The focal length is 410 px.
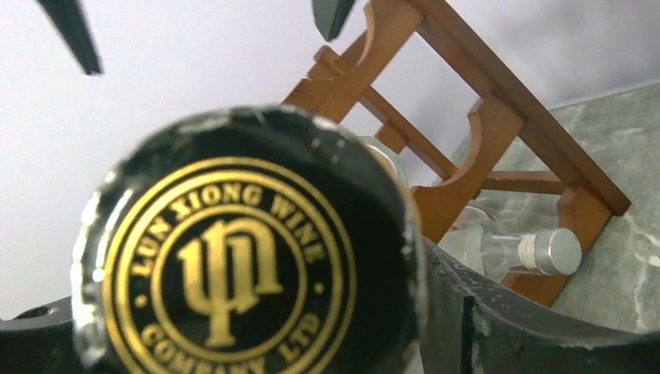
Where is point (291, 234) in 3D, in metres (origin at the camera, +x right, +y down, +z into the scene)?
(-0.006, 0.008, 0.067)

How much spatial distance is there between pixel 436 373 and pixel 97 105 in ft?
1.86

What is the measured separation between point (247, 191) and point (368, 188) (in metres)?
0.02

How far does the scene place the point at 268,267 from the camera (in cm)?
6.5

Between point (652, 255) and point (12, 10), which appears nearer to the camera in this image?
point (652, 255)

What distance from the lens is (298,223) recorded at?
2.64 inches

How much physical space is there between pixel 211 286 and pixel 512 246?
0.31m

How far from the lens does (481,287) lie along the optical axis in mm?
93

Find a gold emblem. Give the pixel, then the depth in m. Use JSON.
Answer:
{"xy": [246, 265], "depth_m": 0.065}

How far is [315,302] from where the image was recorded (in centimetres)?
6.6

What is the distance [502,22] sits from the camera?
52.0cm

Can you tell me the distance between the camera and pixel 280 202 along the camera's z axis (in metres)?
0.07

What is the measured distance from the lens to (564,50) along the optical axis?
1.616 feet

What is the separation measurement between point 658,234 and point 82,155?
615 millimetres

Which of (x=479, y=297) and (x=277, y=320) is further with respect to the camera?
(x=479, y=297)

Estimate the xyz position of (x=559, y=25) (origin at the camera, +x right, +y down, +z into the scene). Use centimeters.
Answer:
(26.8, -18.9, 47.1)

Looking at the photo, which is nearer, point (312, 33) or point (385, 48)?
point (385, 48)

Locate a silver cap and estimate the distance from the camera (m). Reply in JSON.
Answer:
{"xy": [540, 251], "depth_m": 0.289}

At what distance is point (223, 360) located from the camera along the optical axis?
2.43 inches
